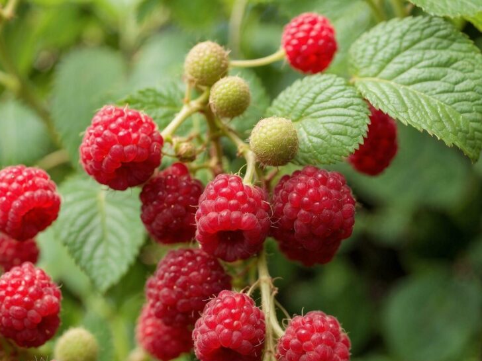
Query: For my lab report, what is the width of the unripe green raspberry at 274,141 (centimeters)? No need to be exact.
Result: About 1 cm
Query: From this vantage point, how far off is the unripe green raspberry at 274,141 (centimeters)? No need to be exact.
Result: About 24 cm
